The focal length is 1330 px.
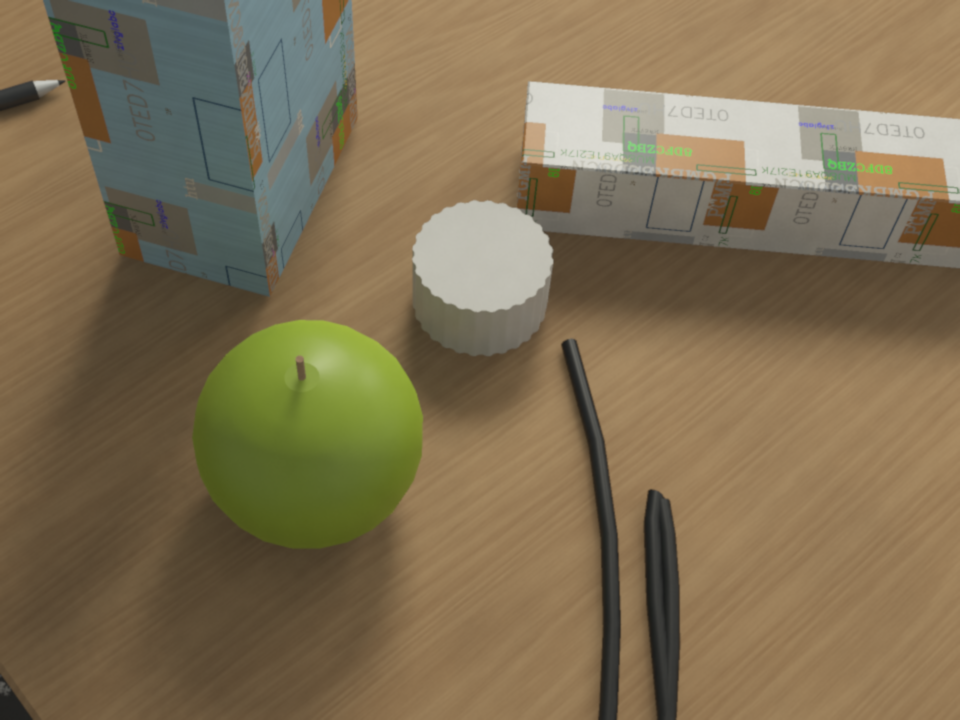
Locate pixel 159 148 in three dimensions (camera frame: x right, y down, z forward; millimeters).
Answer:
(-109, -72, 450)

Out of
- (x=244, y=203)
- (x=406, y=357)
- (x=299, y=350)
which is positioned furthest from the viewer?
(x=406, y=357)

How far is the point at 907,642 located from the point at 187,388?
26.5 cm

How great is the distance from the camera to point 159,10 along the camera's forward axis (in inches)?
15.54

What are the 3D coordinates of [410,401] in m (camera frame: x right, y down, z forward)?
(-0.022, 0.013, 0.423)

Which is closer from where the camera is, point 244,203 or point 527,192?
point 244,203

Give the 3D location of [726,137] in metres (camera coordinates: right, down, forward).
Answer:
(0.094, -0.085, 0.507)

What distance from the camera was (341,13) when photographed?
495 millimetres

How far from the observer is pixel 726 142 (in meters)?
0.51

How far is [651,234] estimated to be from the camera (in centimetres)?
52.4

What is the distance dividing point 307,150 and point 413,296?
0.224 feet

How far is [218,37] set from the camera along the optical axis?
0.40m

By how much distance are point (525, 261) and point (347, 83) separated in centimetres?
11.1

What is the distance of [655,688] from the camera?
0.42 m

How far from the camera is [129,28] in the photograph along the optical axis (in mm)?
405

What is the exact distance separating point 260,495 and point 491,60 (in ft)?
0.84

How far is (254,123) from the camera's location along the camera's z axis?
1.430ft

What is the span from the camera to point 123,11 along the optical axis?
0.40 metres

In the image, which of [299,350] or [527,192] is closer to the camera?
[299,350]

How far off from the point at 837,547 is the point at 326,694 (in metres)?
0.18

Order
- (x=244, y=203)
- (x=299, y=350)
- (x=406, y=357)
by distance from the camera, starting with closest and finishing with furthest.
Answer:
(x=299, y=350) < (x=244, y=203) < (x=406, y=357)

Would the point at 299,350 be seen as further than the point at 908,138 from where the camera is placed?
No

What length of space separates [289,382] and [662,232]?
0.18m
